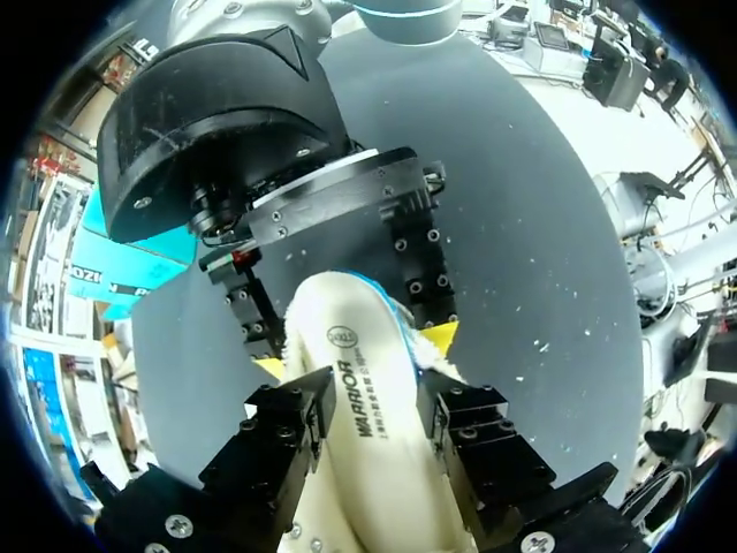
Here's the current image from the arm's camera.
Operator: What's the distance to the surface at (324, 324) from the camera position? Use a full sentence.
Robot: Relative to the camera, the surface at (324, 324) sits at a depth of 113 mm.
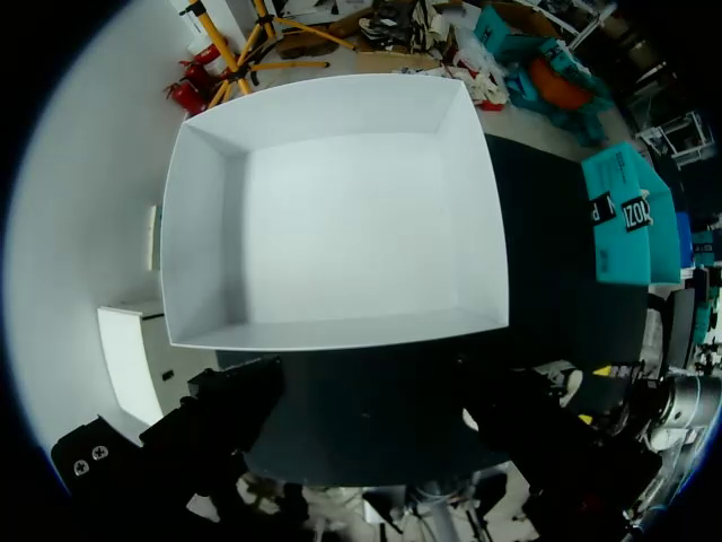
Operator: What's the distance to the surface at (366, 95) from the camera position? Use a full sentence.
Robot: Relative to the camera, the surface at (366, 95) sits at a depth of 237 mm.
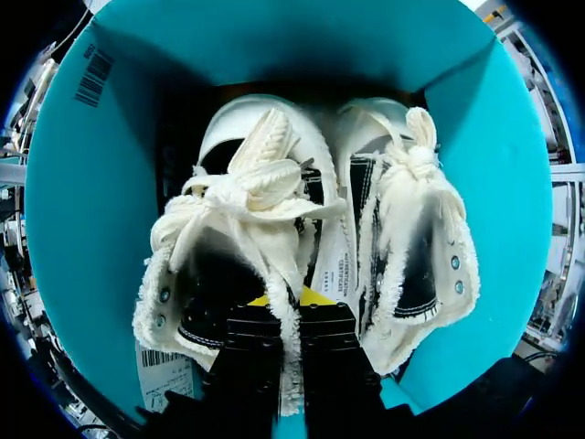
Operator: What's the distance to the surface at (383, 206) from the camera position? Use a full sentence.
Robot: Relative to the camera, the surface at (383, 206) sits at a depth of 105 mm.
